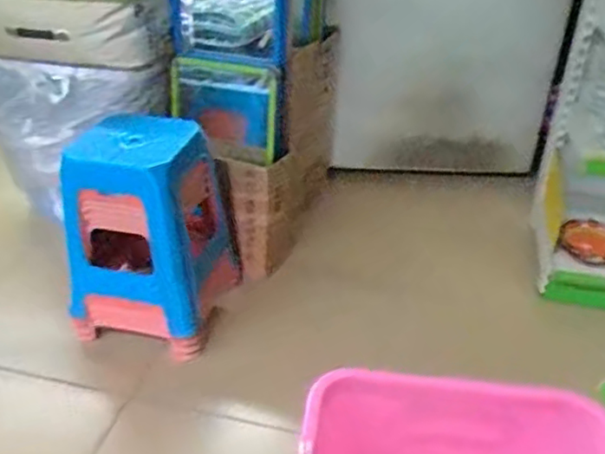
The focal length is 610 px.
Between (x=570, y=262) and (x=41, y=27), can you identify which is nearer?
(x=41, y=27)

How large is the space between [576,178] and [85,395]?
4.875 feet

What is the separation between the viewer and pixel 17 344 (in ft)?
5.56

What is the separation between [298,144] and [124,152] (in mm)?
597

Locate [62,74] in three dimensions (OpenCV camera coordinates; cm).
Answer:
(-63.7, -40.6, 162.9)

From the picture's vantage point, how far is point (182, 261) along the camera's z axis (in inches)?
61.05

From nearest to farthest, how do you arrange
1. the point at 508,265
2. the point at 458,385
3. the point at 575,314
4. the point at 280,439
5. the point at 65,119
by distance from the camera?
the point at 458,385 < the point at 280,439 < the point at 65,119 < the point at 575,314 < the point at 508,265

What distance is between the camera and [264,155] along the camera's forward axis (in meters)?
1.79

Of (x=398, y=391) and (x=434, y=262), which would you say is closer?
(x=398, y=391)

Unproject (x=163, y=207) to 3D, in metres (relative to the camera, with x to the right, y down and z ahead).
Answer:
(-0.341, -0.048, 1.505)

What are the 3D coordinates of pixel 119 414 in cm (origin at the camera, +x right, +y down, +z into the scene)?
(-46.3, 47.4, 154.9)

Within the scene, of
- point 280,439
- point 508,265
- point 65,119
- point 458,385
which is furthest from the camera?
point 508,265

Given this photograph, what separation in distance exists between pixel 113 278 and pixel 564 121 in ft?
4.76

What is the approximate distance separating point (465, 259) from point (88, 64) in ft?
4.59

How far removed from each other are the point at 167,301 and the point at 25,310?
18.38 inches

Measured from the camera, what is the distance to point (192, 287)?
1574 mm

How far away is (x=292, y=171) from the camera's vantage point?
73.55 inches

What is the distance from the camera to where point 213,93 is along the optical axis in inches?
81.84

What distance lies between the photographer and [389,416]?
2.841 feet

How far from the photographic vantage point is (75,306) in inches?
64.57

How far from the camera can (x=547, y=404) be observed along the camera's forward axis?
82.9cm

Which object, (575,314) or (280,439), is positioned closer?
(280,439)

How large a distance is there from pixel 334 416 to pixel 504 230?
4.946ft
